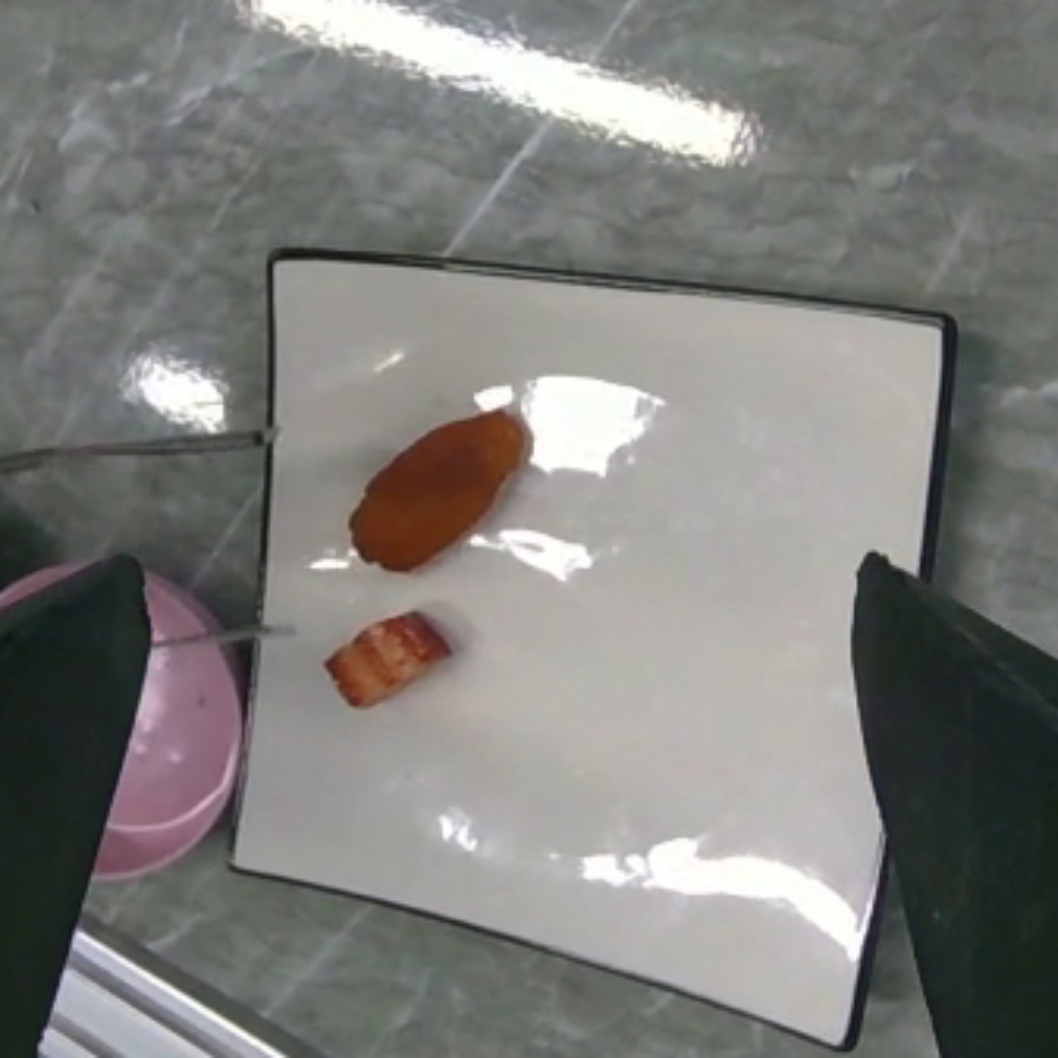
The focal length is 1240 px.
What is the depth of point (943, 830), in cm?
11.4
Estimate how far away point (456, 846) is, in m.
0.41
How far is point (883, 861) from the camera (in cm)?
35.6
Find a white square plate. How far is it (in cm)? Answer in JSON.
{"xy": [620, 786], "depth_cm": 38.6}
